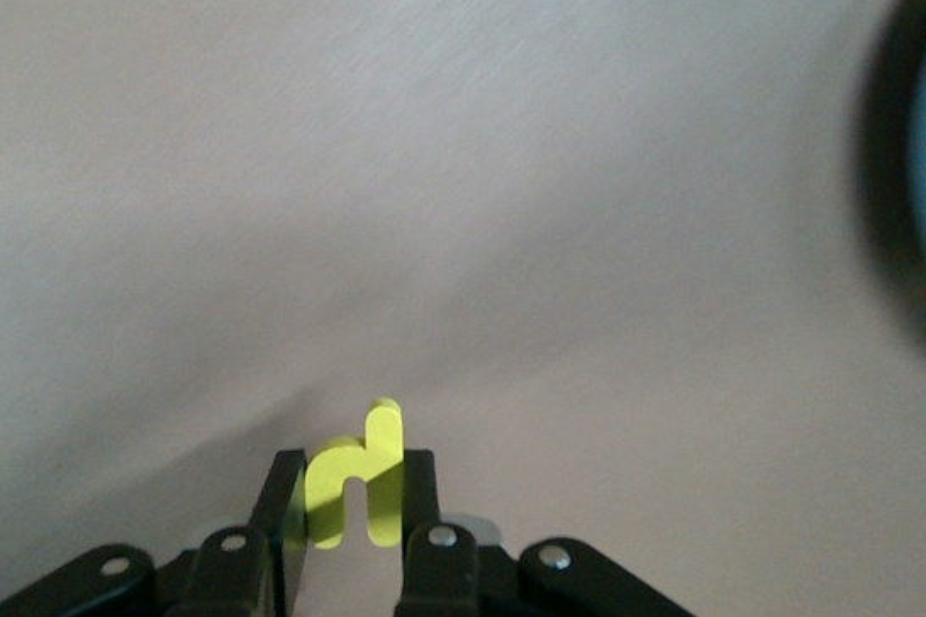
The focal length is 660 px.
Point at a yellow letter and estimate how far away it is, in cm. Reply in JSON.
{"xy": [372, 456], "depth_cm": 14.7}
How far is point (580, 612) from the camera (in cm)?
9.6
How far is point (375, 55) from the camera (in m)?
0.204
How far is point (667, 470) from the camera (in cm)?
23.5
